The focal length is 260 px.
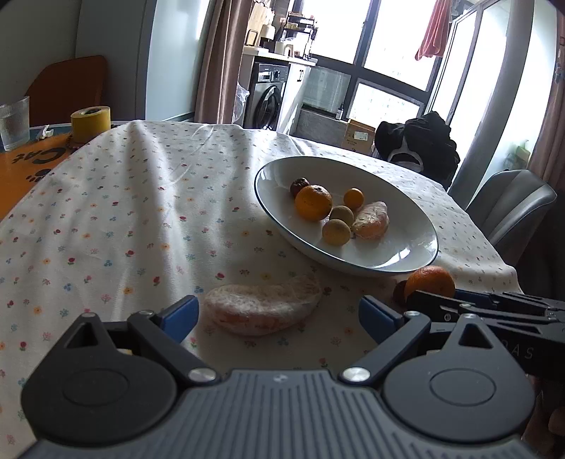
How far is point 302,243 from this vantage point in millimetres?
195

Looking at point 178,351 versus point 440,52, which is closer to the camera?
point 178,351

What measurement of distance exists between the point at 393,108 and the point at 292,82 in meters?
1.161

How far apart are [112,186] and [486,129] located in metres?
1.433

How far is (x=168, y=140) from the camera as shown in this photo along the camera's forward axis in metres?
0.389

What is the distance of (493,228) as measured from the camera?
34.23 inches

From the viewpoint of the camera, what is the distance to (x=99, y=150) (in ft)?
1.008

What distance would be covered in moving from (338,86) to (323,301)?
2847 millimetres

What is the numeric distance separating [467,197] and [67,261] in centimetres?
147.2

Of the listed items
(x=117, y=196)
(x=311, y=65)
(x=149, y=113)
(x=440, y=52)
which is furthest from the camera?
(x=311, y=65)

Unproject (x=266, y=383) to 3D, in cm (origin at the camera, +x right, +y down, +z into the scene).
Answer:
(-0.3, 3.6, 5.6)

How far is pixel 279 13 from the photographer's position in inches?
78.89

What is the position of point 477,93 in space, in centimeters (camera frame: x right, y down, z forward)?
(125.3, -89.8, 111.8)

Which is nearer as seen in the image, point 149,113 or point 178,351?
point 178,351

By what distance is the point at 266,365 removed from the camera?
151 millimetres

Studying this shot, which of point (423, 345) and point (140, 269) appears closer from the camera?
point (423, 345)

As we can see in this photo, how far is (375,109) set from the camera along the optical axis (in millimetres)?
2456

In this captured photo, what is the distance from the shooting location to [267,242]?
238 mm

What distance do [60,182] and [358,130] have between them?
240.0cm

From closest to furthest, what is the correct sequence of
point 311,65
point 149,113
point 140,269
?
point 140,269
point 149,113
point 311,65

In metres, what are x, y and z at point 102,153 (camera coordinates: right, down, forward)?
(-0.257, -0.120, 0.306)

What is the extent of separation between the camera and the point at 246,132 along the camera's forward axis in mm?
441

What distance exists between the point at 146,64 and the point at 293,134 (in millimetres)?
2221
